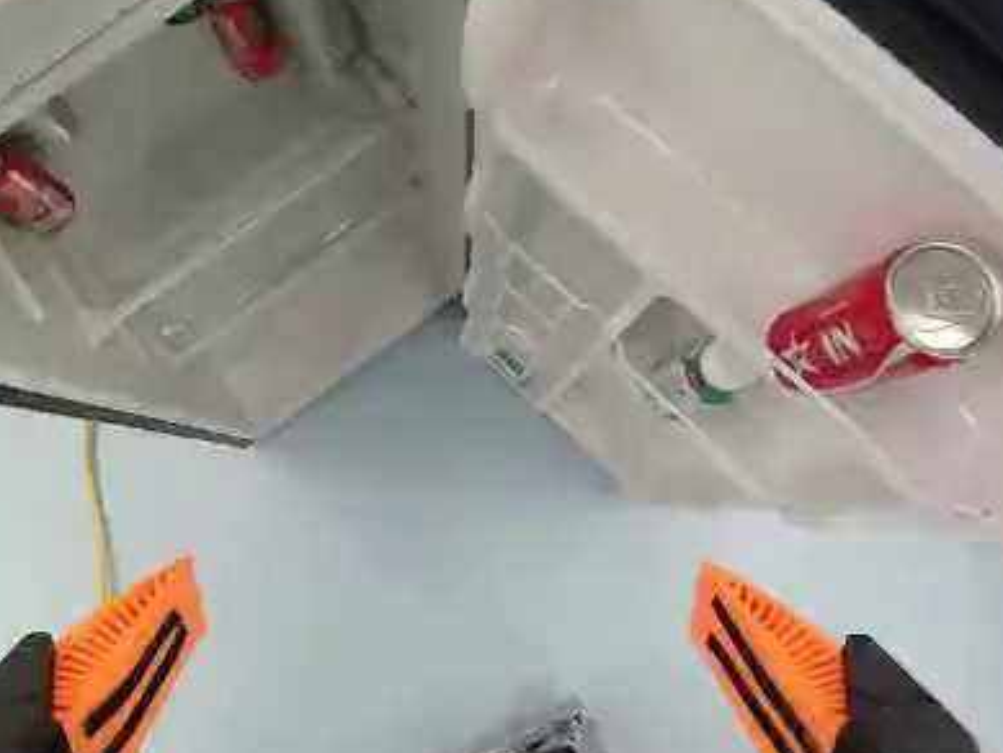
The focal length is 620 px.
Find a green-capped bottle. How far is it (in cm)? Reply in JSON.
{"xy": [715, 370], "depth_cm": 42.8}
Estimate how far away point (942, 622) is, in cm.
95.5
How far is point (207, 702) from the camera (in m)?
0.95
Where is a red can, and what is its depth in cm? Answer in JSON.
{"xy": [836, 331], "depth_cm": 29.3}
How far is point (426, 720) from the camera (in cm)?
94.9
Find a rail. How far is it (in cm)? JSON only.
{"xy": [836, 406], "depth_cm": 33.5}
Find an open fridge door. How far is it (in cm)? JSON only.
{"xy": [710, 55], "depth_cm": 28.4}
